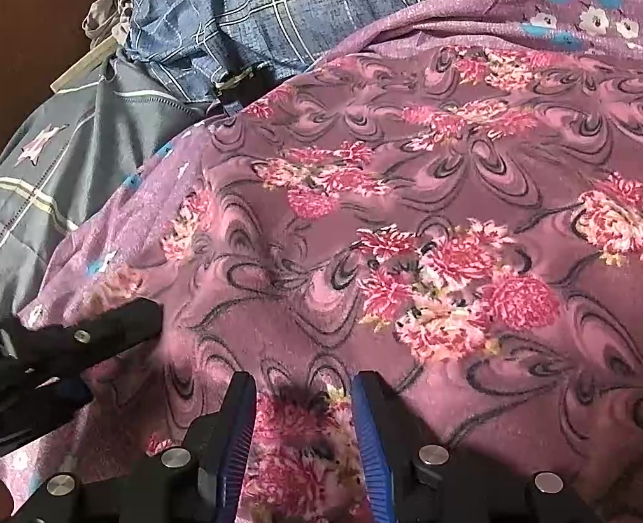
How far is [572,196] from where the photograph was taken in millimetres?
116

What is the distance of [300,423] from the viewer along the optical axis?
0.110m

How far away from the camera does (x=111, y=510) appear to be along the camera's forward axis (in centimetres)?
5.7

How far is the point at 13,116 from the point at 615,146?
75.9cm

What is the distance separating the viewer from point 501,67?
0.624ft

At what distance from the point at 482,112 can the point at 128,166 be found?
1.156 ft

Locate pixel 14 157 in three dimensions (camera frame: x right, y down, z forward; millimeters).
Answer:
(-416, -149, 401)

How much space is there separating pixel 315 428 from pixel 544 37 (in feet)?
0.925

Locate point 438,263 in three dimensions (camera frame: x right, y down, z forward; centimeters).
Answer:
(3.8, 0.0, 12.3)

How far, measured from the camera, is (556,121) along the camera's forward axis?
5.71 inches

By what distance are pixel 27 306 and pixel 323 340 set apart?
0.303 metres

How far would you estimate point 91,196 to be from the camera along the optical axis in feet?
1.138

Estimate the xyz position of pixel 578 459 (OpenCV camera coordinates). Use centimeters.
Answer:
(6.4, 4.7, 7.2)

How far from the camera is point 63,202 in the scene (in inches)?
13.20

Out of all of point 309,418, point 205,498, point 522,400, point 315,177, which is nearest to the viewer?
point 205,498

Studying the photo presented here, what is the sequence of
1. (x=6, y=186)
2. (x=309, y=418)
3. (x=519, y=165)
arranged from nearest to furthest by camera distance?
(x=309, y=418) < (x=519, y=165) < (x=6, y=186)

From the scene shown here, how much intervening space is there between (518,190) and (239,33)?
0.372 m

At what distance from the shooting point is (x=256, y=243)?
157 millimetres

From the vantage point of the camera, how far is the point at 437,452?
0.074 m

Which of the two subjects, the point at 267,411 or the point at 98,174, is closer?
the point at 267,411

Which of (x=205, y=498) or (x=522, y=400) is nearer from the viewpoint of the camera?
(x=205, y=498)

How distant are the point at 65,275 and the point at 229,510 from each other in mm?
308

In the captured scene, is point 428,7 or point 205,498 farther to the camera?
point 428,7
